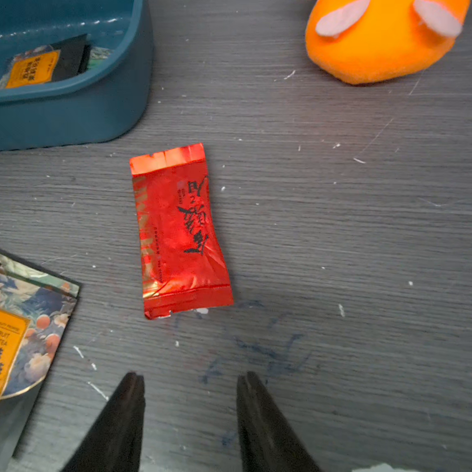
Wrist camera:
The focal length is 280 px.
Q: Distance from the jaw tips to the plush doll near x=388, y=33 along the approach axis?
(a) 21.4cm
(b) 13.2cm
A: (b)
Q: up/down in my cam frame to face the plush doll near x=388, y=33
(a) up
(b) down
A: (a)
Q: What's the horizontal offset of the plush doll near x=388, y=33 from the tool tip in this view?
(a) right 11.2cm
(b) left 11.2cm
A: (a)
